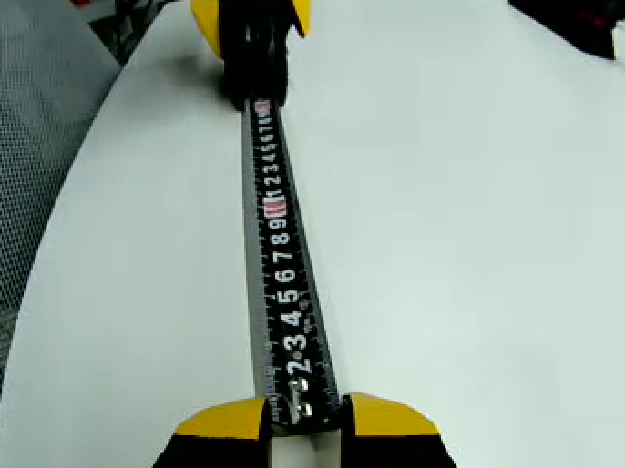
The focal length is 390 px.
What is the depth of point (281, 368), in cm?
13.0
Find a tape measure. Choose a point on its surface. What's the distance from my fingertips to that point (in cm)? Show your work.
Where the fingertips would meet: pixel (319, 383), depth: about 12.5 cm
Tape measure: pixel (288, 334), depth: about 14.1 cm
Ahead = object depth - fingertip depth = 14.1 - 12.5 = 1.6 cm
Right of the fingertips: about -1.1 cm
Down from the fingertips: about -1.4 cm
Total distance = sqrt(ahead^2 + right^2 + down^2) = sqrt(1.6^2 + (-1.1)^2 + (-1.4)^2) = 2.4 cm
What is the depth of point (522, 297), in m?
0.16
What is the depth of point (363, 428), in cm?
8.3
